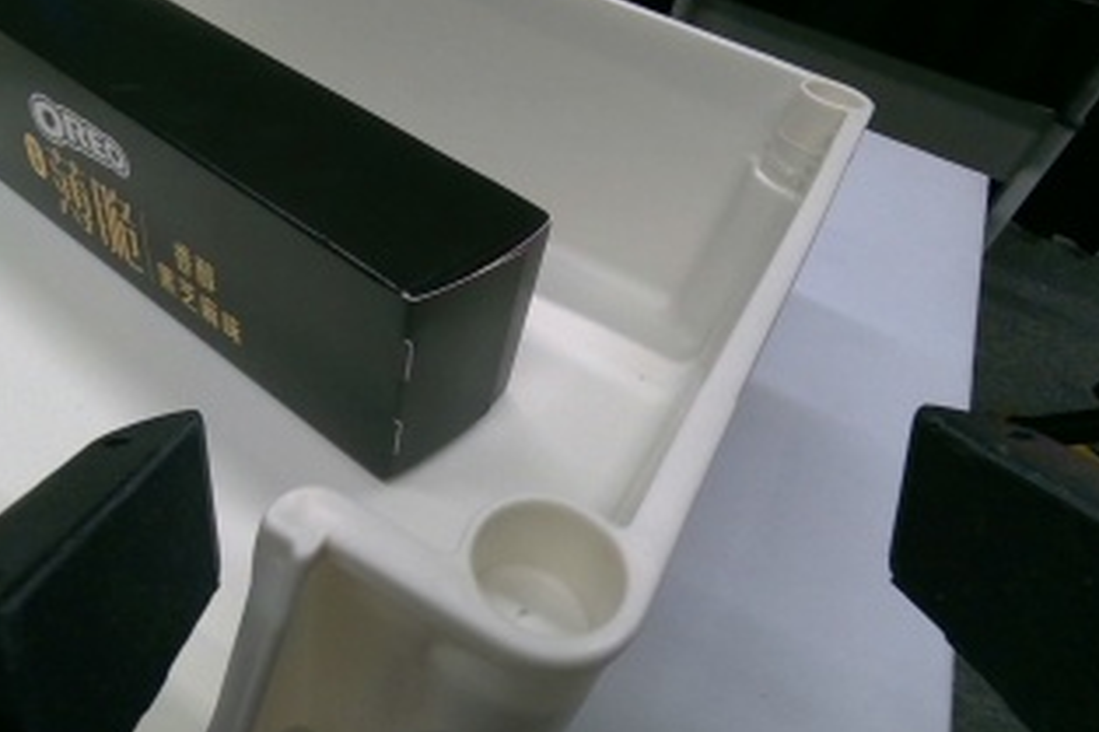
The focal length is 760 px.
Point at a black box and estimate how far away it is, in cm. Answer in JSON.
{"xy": [327, 246], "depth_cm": 14.7}
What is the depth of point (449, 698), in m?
0.080
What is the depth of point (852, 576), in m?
0.191
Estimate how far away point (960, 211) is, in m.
0.360
